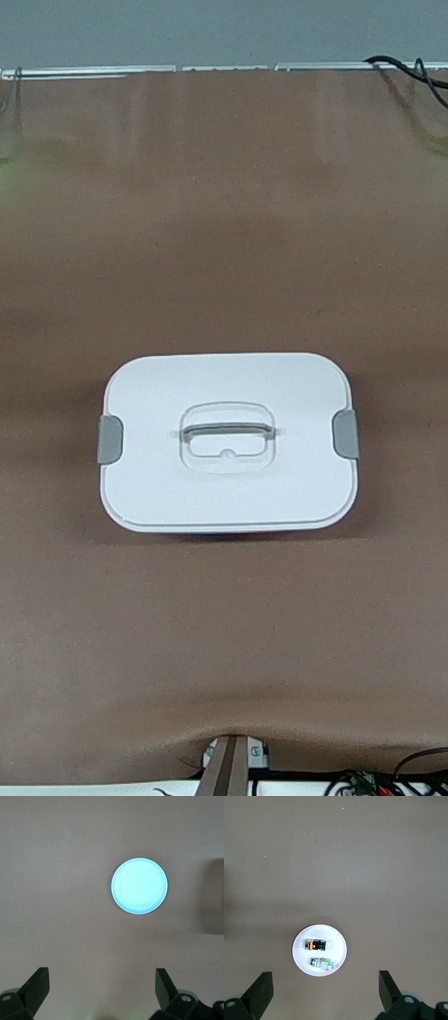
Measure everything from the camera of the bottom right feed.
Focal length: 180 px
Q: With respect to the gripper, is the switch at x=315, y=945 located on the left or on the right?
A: Left.
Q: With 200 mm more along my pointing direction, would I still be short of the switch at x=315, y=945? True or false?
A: True.
